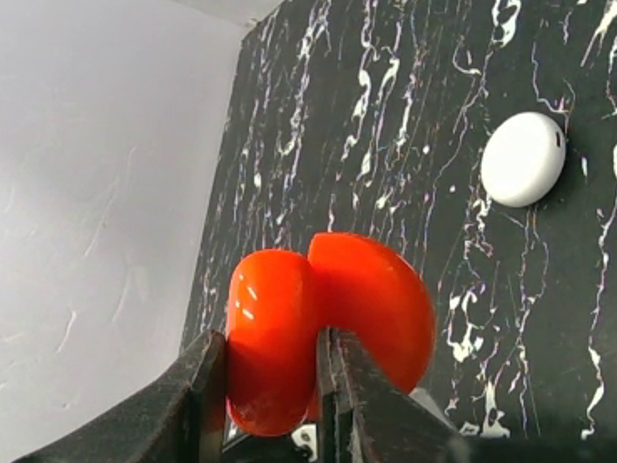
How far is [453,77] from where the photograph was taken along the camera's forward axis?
17.31 inches

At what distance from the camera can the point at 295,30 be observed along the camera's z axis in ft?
2.473

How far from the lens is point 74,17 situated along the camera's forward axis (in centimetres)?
86.6

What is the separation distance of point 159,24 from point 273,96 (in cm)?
25.4

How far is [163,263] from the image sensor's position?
2.926 ft

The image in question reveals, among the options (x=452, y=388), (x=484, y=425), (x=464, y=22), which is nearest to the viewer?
(x=484, y=425)

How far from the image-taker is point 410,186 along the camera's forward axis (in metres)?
0.456

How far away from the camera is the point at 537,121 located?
332 millimetres

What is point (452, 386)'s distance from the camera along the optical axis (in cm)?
36.5

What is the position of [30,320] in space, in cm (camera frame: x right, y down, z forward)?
(-34.8, 11.2, 82.0)

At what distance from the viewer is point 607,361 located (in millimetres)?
279

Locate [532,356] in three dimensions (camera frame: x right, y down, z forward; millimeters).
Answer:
(110, 62, 319)

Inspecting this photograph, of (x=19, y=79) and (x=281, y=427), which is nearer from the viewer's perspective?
(x=281, y=427)

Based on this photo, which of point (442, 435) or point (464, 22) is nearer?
point (442, 435)

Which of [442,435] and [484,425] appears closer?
[442,435]

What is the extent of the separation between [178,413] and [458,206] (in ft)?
1.089

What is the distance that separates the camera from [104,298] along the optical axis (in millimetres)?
858

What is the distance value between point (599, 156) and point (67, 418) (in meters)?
0.737

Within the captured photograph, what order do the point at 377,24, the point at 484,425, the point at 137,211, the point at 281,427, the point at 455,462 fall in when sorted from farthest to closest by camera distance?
the point at 137,211 > the point at 377,24 > the point at 484,425 > the point at 281,427 > the point at 455,462

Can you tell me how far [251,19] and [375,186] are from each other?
1.669 ft

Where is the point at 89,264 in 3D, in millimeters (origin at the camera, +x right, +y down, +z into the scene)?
(-284, 44, 853)

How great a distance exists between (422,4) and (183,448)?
0.475 meters

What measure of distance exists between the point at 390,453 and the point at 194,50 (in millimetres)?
918
